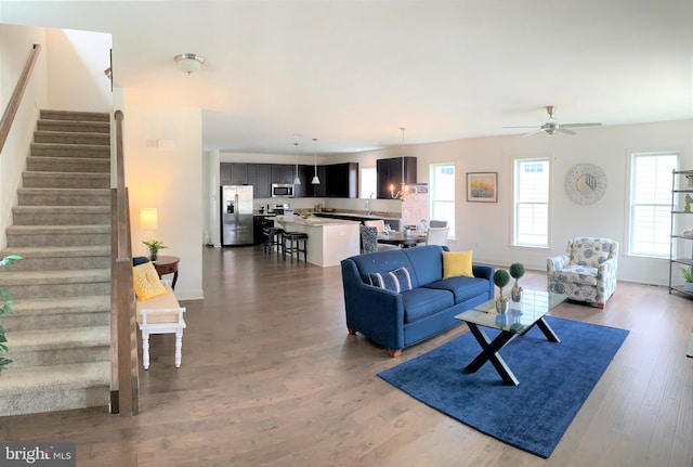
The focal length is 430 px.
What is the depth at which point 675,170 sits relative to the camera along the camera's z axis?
6.36 meters

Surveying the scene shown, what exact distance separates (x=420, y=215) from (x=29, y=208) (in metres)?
7.49

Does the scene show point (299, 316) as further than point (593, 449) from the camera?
Yes

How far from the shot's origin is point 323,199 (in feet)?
44.3

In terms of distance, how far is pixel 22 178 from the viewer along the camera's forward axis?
14.4ft

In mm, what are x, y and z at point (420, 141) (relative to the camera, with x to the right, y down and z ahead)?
(1590, -1973, 9180)

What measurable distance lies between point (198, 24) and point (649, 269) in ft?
23.9

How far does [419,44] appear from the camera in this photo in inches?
128

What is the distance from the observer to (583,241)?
6.36m

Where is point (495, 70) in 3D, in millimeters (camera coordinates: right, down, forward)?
(1361, -1485, 3914)

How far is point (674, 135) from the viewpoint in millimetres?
6473

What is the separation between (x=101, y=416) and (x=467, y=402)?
250 cm

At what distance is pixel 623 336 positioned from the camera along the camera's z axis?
177 inches

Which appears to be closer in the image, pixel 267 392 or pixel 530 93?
pixel 267 392

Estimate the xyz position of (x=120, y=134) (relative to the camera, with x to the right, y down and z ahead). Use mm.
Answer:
(-1892, -826, 3588)

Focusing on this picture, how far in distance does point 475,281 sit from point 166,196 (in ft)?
13.4

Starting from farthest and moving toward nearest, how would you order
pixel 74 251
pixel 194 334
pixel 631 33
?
pixel 194 334 > pixel 74 251 > pixel 631 33

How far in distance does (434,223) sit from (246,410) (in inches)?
249

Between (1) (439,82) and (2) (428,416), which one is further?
(1) (439,82)

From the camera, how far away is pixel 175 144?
561 centimetres

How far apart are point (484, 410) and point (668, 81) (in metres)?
3.79

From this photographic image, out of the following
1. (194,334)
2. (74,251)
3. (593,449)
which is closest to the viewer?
(593,449)

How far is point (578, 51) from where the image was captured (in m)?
3.40
